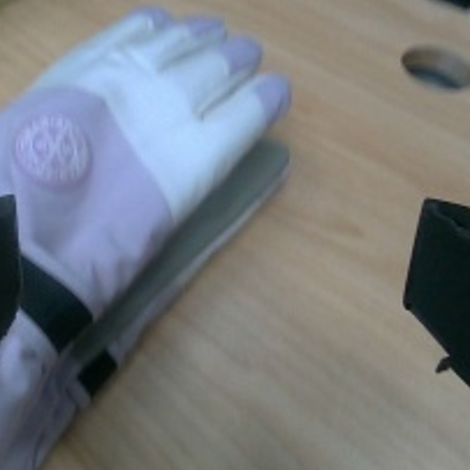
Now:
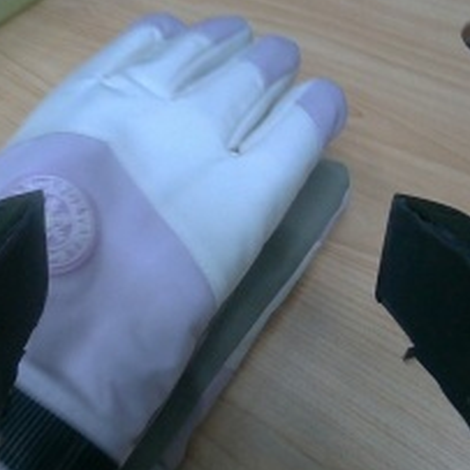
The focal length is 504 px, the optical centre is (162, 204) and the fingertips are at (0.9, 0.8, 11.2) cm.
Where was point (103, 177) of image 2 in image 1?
[98, 124]
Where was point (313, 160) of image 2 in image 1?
[258, 134]
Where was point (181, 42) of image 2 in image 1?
[169, 32]
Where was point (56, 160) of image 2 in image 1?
[64, 108]
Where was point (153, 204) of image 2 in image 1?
[134, 148]
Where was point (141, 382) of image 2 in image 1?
[113, 264]
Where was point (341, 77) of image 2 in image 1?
[295, 78]
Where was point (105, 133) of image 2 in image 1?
[102, 92]
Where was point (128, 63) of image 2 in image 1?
[125, 42]
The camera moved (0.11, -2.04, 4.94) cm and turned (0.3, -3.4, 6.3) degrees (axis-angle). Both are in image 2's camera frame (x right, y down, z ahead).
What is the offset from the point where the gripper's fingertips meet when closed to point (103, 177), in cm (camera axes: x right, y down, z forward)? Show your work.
Match in image 1: (98, 124)
Lens distortion: small
Without the rotation = (98, 124) rotated by (-0.3, 3.4, -6.3) degrees = (120, 133)
Disparity in y = 133 − 177 = -44 px
Pixels from centre = 133 − 204 = -71 px
Depth = (focal length × move down − pixels from centre × move ahead) ÷ disparity = (504 × (-2.04) − (-71) × 4.94) ÷ (-44) = (-1028.16 − (-350.74)) ÷ (-44) = -677.42 ÷ (-44) = 15.4 cm
Right of the camera = (x − centre x) × depth ÷ focal length = (103 − 162) × 15.4 ÷ 504 = -1.8 cm
Down from the camera = (y − centre y) × depth ÷ focal length = (177 − 204) × 15.4 ÷ 504 = -0.8 cm
From the fingertips = (right, down, depth) − fingertips = (-1.8, -0.8, 15.4) − (0.9, 0.8, 11.2) = (-2.7, -1.6, 4.2) cm
Would the fingertips close on that exact spot? no
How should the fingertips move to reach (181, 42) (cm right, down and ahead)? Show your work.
Match in image 1: (169, 32)
Lens distortion: small
Without the rotation = (169, 32) rotated by (-0.3, 3.4, -6.3) degrees = (180, 33)
Disparity in y = 33 − 42 = -9 px, too small to triangulate
Depth ≈ 19.2 cm
Right of the camera = (x − centre x) × depth ÷ focal length = (181 − 162) × 19.2 ÷ 504 = 0.7 cm
Down from the camera = (y − centre y) × depth ÷ focal length = (42 − 204) × 19.2 ÷ 504 = -6.2 cm
From the fingertips = (right, down, depth) − fingertips = (0.7, -6.2, 19.2) − (0.9, 0.8, 11.2) = (-0.2, -7.0, 8.0) cm
Would the fingertips close on that exact spot? no
